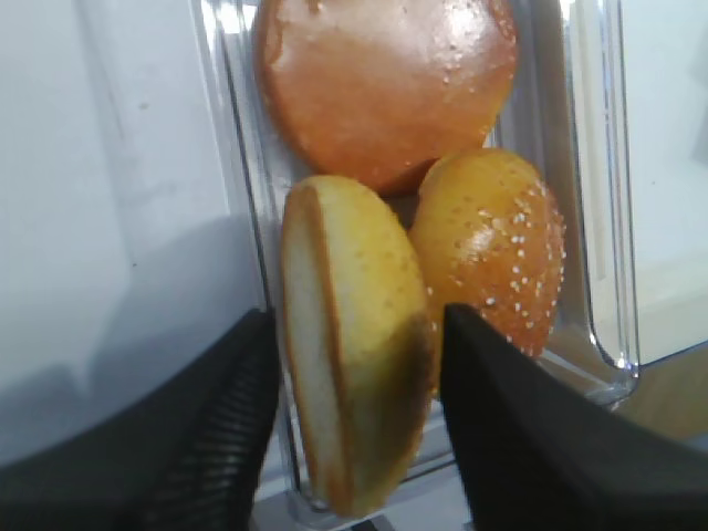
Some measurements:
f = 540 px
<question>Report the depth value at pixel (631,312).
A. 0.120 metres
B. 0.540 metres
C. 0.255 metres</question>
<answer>C</answer>
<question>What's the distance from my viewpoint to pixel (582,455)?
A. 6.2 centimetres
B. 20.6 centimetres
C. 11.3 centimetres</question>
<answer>A</answer>
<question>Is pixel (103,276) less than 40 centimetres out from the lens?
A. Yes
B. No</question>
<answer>A</answer>
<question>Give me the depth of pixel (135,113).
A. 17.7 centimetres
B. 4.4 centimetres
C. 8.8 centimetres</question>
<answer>A</answer>
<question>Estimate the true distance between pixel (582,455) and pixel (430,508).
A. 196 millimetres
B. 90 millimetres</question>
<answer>A</answer>
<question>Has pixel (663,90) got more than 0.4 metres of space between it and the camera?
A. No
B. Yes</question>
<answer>A</answer>
